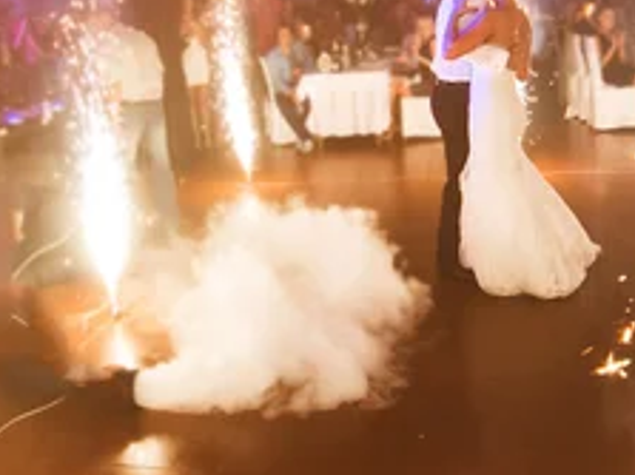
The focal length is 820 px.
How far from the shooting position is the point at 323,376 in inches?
137

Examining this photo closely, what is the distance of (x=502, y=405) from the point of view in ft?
10.6

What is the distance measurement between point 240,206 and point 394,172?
1.68m

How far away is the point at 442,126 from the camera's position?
455 centimetres

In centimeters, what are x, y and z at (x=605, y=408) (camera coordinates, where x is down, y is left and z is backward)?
(62, -107, -317)

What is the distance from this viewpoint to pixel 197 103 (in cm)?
859

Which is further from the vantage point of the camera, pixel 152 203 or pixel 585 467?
pixel 152 203

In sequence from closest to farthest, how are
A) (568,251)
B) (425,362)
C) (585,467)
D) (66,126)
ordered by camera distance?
(585,467), (425,362), (568,251), (66,126)

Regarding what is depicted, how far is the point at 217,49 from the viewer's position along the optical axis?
9311 millimetres

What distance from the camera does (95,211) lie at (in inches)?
245

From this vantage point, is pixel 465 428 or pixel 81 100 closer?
pixel 465 428

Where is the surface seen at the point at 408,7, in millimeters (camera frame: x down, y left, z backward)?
(-3392, -1343, -11698)

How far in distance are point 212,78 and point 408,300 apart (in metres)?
5.19

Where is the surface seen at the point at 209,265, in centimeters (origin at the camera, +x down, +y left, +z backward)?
(15, 64, -505)

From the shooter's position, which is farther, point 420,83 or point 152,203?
point 420,83

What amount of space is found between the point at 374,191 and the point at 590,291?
2.83 m

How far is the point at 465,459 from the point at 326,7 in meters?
12.6

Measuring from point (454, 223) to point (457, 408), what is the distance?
5.28 feet

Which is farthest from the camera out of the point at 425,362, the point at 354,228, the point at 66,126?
the point at 66,126

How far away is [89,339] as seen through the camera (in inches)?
161

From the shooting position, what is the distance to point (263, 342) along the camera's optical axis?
3669 mm

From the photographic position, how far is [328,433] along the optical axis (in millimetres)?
3108

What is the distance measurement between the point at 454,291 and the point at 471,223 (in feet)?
1.24
